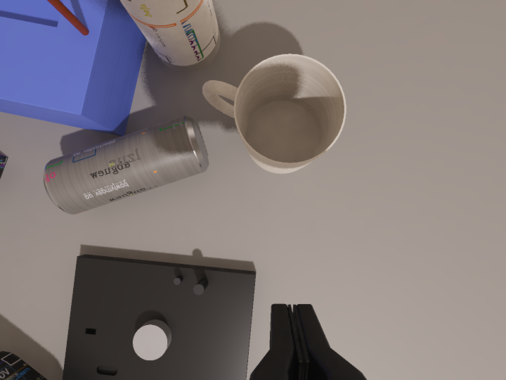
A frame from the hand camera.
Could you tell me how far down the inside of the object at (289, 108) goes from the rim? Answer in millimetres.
approximately 87 millimetres
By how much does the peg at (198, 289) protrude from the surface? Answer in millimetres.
approximately 23 millimetres
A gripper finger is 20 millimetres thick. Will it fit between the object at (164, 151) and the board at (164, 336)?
yes
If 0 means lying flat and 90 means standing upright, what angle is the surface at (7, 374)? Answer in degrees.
approximately 90 deg
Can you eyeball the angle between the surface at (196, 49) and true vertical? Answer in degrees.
approximately 0 deg
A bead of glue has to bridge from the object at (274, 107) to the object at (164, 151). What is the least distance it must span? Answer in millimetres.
approximately 21 millimetres
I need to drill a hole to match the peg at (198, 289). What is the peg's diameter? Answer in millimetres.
approximately 9 millimetres
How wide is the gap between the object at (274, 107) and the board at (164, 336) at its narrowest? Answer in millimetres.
approximately 96 millimetres
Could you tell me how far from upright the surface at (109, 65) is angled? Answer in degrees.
approximately 0 deg
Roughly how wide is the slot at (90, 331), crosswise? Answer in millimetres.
approximately 5 millimetres
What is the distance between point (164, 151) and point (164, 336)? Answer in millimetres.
approximately 162 millimetres
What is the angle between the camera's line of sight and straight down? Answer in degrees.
approximately 3 deg
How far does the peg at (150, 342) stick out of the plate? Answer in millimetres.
approximately 13 millimetres
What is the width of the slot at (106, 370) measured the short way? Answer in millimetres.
approximately 8 millimetres
